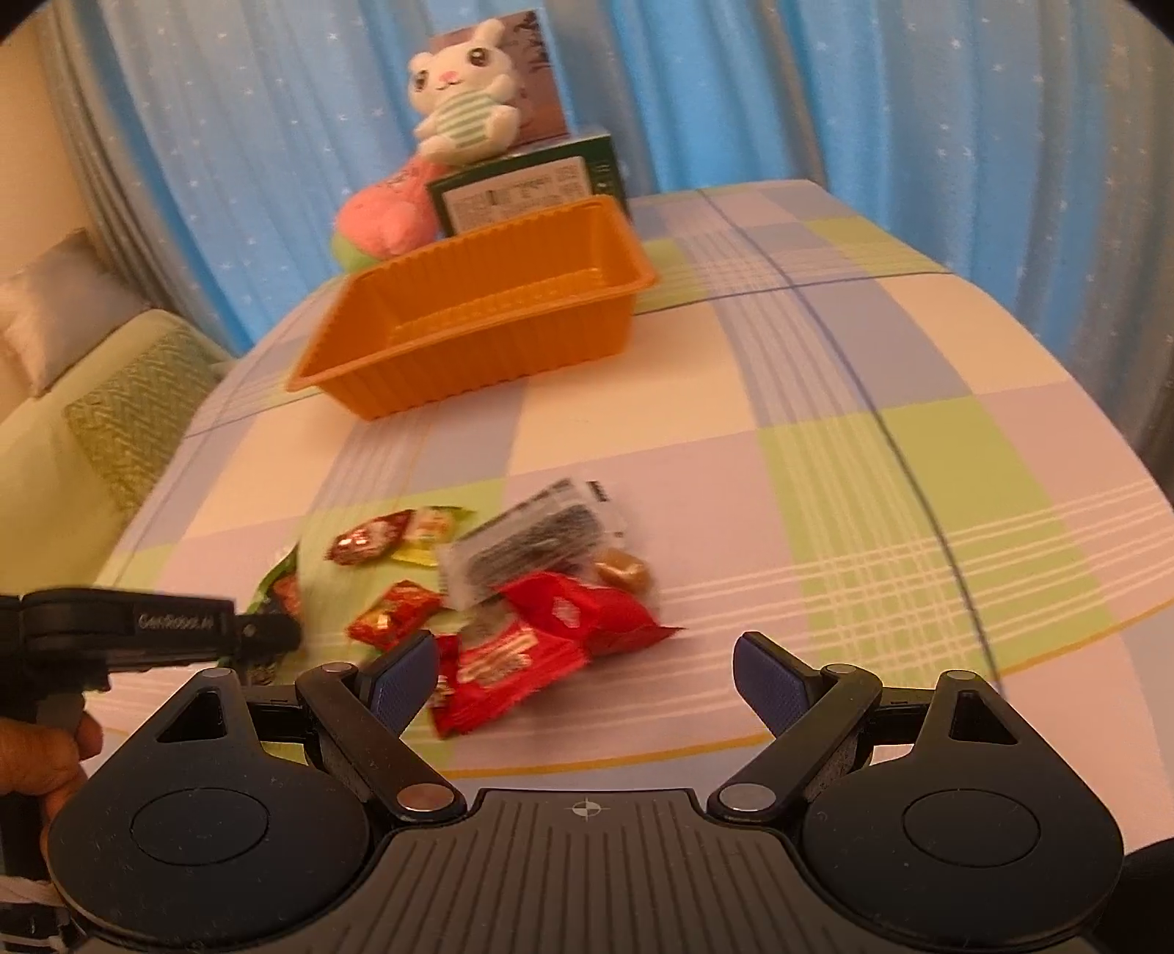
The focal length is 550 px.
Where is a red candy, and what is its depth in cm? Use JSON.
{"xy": [605, 621], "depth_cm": 19.6}
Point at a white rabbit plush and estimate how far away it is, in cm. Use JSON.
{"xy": [462, 87], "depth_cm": 45.4}
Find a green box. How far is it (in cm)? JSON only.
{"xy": [548, 173], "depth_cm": 49.3}
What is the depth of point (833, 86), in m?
0.570
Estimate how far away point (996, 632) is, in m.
0.175
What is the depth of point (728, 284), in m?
0.430
